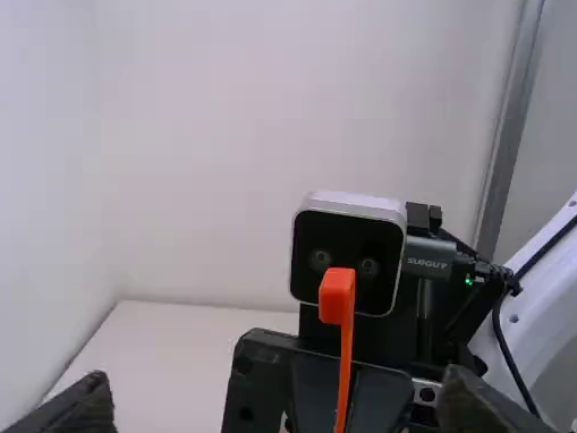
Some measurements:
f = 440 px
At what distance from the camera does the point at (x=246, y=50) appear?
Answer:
33.4 inches
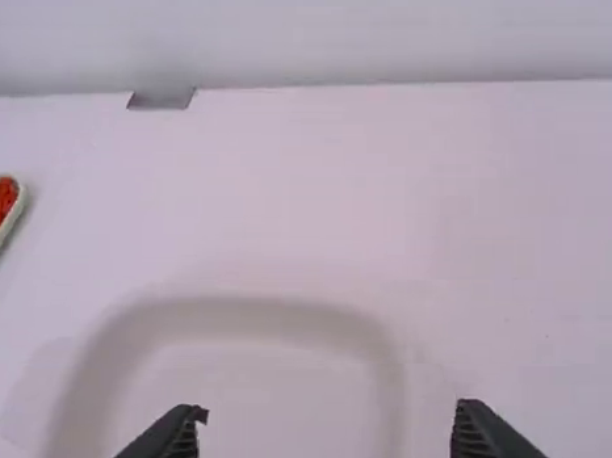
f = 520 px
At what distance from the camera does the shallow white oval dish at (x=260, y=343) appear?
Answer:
12.6 inches
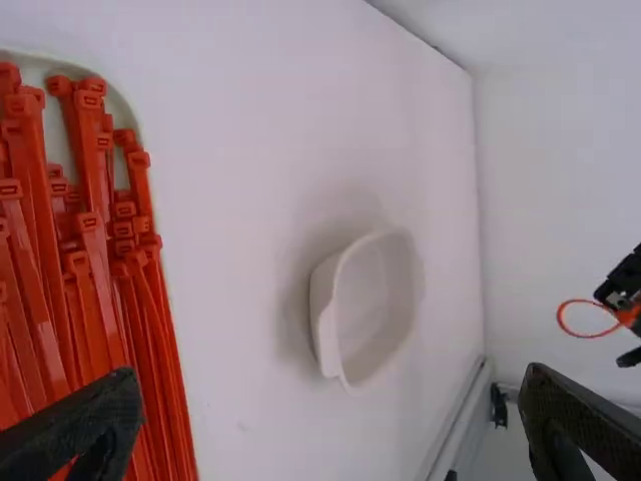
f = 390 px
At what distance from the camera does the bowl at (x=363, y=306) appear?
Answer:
17.5 inches
